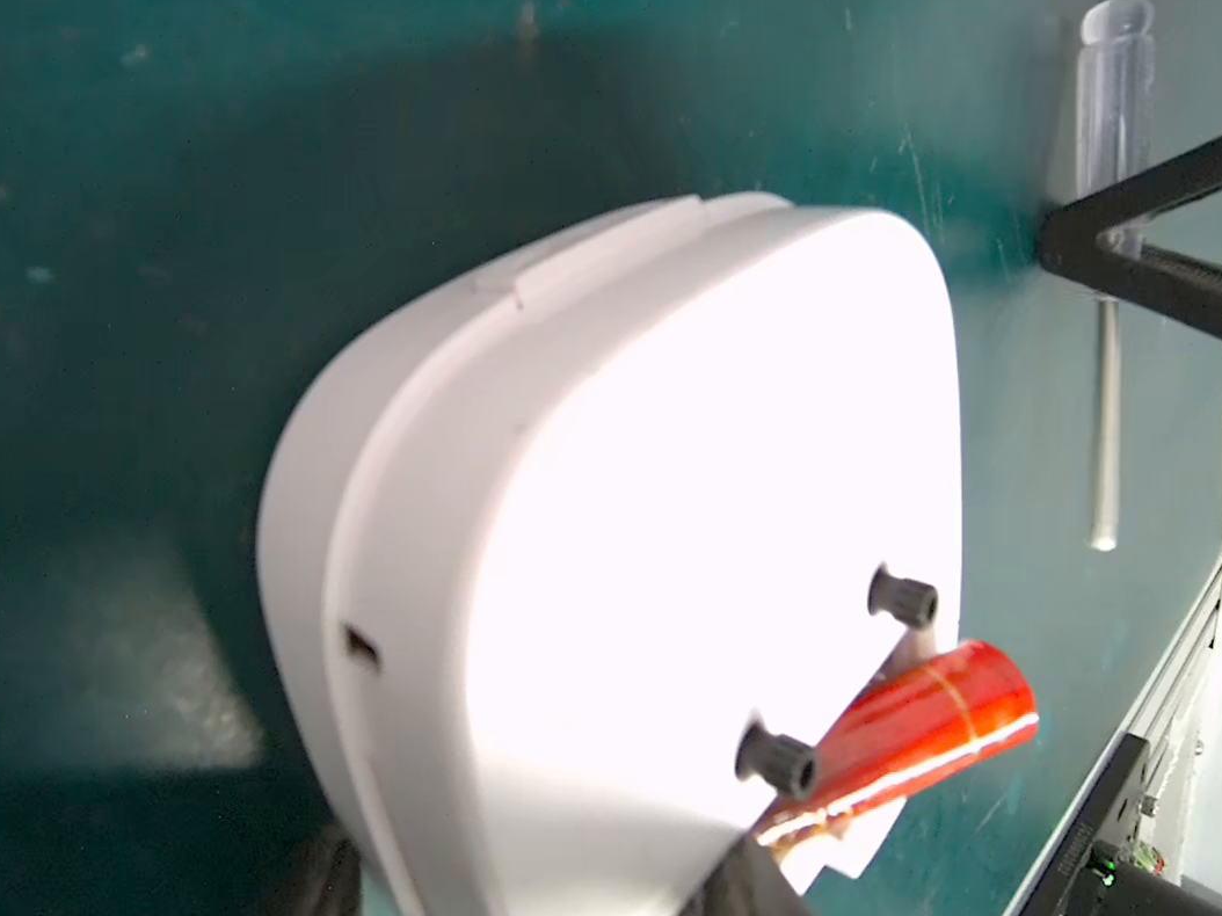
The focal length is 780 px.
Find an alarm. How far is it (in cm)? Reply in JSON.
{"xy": [635, 609], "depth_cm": 7.5}
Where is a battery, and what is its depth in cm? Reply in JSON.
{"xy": [924, 729], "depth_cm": 11.1}
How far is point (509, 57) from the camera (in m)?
0.095
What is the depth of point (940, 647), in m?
0.121
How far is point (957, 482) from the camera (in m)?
0.120
